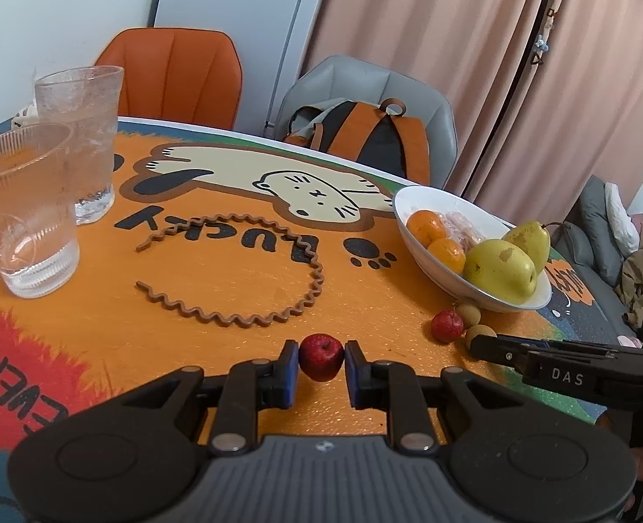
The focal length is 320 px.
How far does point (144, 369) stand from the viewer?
154 millimetres

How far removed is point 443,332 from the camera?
0.757 ft

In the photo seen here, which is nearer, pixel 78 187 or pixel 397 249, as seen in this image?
pixel 78 187

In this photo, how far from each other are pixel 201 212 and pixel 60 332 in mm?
169

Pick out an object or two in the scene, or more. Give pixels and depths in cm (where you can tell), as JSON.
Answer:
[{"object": "wavy brown band", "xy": [317, 275]}, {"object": "printed tablecloth", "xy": [239, 295], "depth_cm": 21.9}, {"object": "small red crab-apple-like fruit", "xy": [321, 356], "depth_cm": 13.8}]

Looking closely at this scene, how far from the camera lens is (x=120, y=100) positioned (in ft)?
2.357

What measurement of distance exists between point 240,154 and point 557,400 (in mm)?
463

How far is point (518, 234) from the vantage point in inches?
11.45

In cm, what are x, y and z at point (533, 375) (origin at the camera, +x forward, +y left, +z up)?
(14.8, -12.3, -6.5)

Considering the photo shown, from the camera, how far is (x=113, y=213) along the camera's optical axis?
0.802 ft

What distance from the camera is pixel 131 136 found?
37.8cm

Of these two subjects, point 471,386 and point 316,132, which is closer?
point 471,386

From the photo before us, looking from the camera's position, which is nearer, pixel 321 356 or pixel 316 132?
pixel 321 356

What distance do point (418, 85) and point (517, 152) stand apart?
1.004 meters

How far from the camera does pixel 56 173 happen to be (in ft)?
0.436

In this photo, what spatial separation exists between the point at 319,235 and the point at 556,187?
1946mm

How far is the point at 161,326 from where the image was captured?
0.180 m

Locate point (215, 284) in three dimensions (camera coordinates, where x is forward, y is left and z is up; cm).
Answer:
(22.1, 7.6, -1.6)
